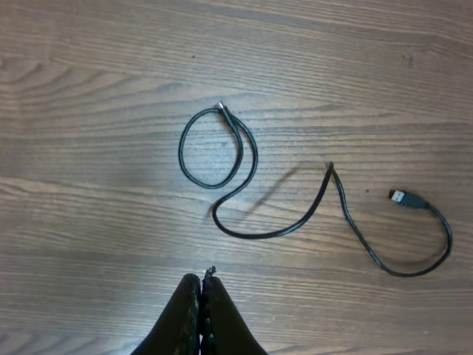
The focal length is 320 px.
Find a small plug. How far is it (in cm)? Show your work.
Position in the image: (406, 198)
Endpoints: (389, 195), (428, 204)
Apparent size = sqrt((428 - 389)^2 + (204 - 195)^2) = 40 px
Real size ≈ 4.8 cm
Distance = focal length * real size / apparent size = 320 * 4.8 / 40 = 38.4 cm
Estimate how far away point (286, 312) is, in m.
0.367
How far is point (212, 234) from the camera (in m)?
0.355
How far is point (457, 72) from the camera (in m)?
0.391
